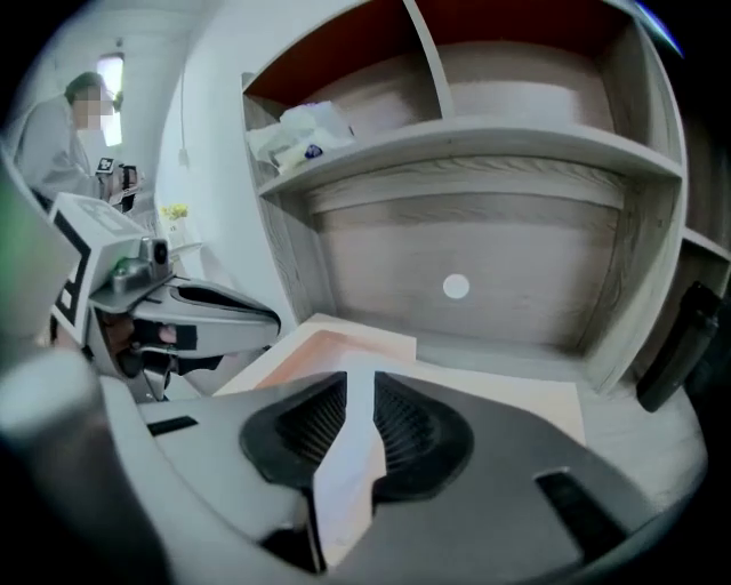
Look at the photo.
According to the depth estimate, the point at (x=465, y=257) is 274 mm from the camera.
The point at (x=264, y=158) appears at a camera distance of 225 mm.
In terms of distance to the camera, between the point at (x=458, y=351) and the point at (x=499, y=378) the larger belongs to the point at (x=458, y=351).
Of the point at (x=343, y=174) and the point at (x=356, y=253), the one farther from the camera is the point at (x=356, y=253).
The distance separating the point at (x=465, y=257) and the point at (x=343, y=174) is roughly 253 mm.
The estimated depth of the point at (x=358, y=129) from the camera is 248 mm.
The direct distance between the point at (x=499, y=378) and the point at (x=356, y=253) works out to 363 mm.
